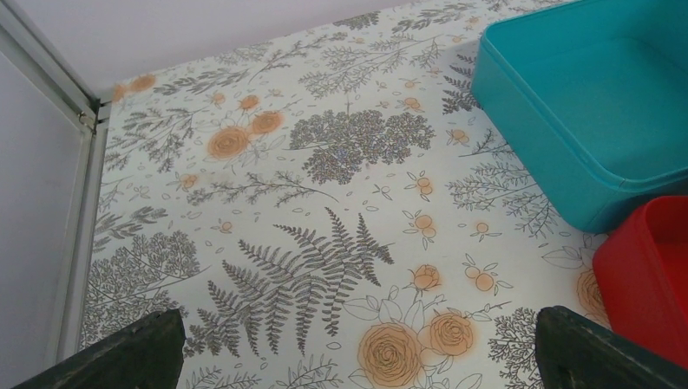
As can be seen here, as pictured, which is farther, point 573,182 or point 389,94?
point 389,94

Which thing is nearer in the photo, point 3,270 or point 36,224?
point 3,270

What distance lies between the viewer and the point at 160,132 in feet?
1.237

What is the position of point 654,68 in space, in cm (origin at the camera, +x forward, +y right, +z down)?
(34.0, 28.9, -11.7)

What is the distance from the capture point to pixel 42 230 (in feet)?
1.108

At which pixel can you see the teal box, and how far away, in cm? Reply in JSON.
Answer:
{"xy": [588, 100], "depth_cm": 32.9}

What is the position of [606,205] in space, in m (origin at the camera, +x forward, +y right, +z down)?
(0.234, 0.167, 0.007)

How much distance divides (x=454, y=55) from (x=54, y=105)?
0.435 m

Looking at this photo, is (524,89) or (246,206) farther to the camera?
(246,206)

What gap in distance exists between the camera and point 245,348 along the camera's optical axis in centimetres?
24.6

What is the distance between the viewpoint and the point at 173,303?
0.887 ft

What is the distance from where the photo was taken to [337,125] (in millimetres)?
353

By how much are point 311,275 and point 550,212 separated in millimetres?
182

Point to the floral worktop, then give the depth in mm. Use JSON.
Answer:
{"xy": [311, 161], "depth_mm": 331}

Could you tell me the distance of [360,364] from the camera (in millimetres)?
232

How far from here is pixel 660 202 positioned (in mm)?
205

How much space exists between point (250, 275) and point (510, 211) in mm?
199

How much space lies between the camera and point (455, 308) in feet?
0.799

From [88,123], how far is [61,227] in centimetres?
13.7
